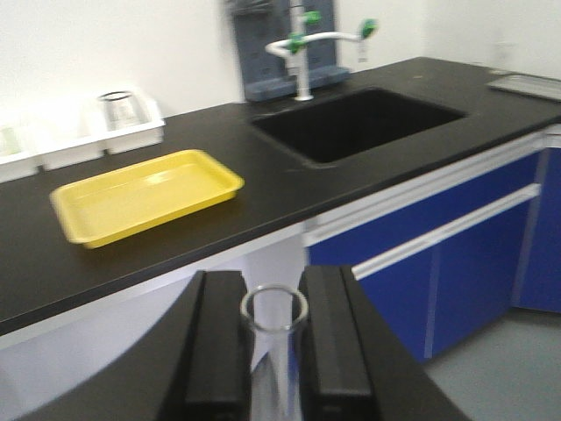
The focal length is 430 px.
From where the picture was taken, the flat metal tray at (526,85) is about 133 cm away.
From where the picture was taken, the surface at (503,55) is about 151 cm away.
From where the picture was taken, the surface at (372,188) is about 89 cm away.
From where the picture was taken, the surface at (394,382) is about 8 cm away.
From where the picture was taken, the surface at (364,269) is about 100 cm away.
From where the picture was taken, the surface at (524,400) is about 127 cm away.
